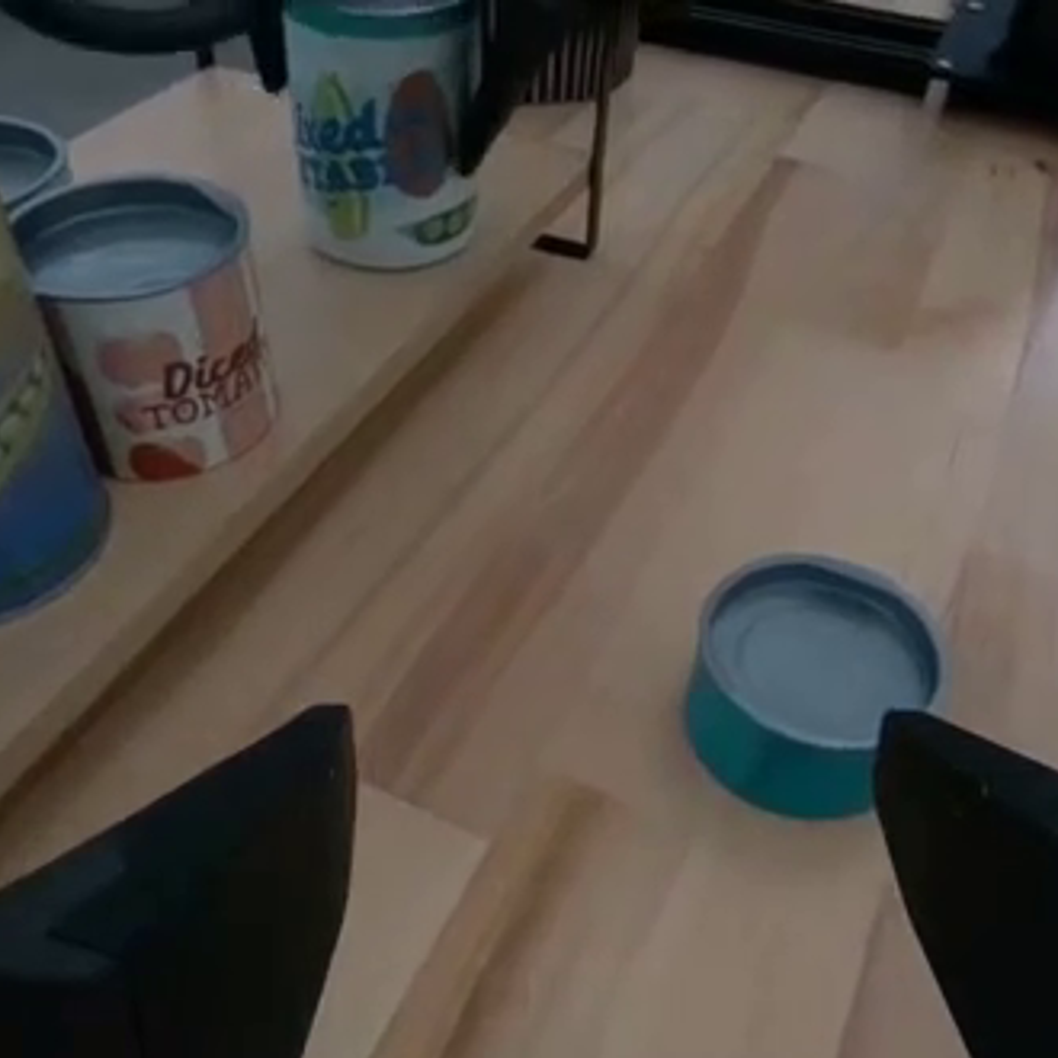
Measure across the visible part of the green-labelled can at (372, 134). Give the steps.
Physical span ≈ 5.5 cm
Edge pixels: (296, 134), (463, 134)
Span in the image = 463 - 296 = 167 px
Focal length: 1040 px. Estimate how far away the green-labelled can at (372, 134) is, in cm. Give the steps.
Distance = focal length * physical span / span in the image = 1040 * 5.5 / 167 = 34.3 cm
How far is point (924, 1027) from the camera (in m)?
0.24
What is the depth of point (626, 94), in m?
0.60
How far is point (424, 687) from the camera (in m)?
0.30
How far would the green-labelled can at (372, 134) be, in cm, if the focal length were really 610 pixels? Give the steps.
Distance = focal length * physical span / span in the image = 610 * 5.5 / 167 = 20.1 cm
